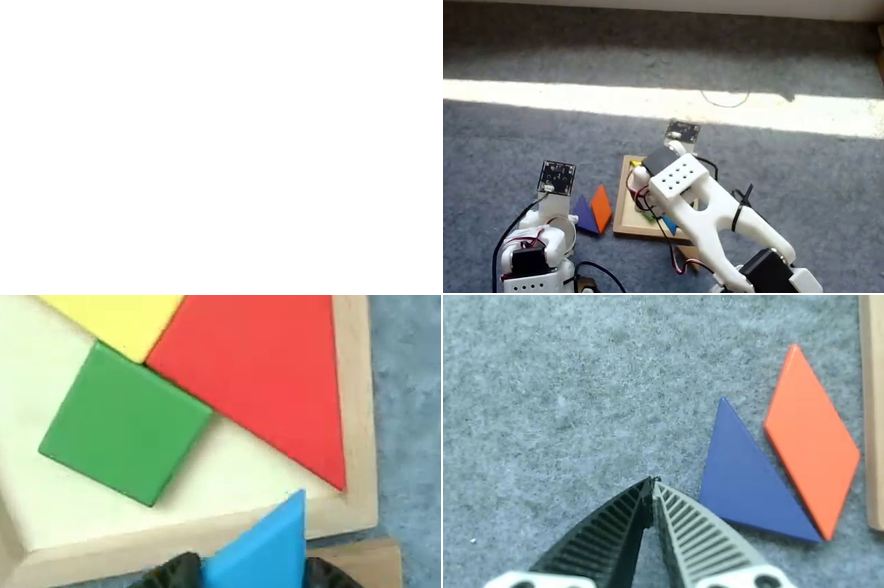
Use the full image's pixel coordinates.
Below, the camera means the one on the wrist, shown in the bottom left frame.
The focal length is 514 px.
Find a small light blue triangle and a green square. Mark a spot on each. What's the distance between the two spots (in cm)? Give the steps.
Small light blue triangle: at (262, 566), depth ≈ 11.9 cm
Green square: at (126, 425), depth ≈ 13.6 cm
Difference in the image plane ≈ 4.9 cm
Depth difference = 13.6 - 11.9 = 1.7 cm
Total distance = √(difference in the image plane² + depth difference²) = √(4.9² + 1.7²) = 5.2 cm
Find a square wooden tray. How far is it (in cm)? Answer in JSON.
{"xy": [357, 372], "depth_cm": 13.5}
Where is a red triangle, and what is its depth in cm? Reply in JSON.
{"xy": [266, 339], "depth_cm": 12.9}
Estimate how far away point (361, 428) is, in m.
0.143
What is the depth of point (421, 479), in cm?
16.2
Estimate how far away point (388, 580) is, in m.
0.168
